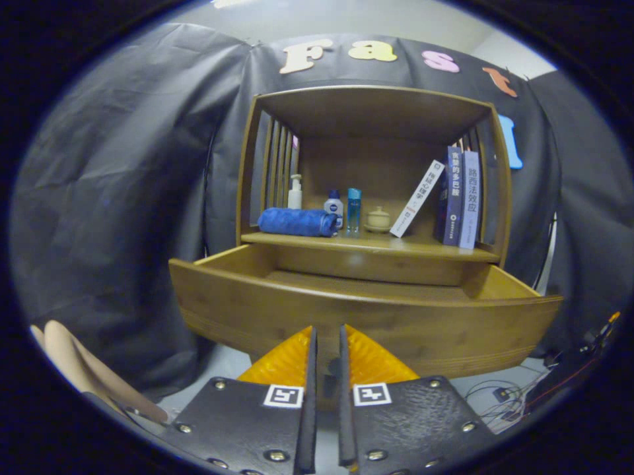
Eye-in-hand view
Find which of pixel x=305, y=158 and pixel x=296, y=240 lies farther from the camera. Pixel x=305, y=158
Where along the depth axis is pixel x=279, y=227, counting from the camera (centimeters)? 45.9cm
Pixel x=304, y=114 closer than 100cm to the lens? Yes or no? Yes
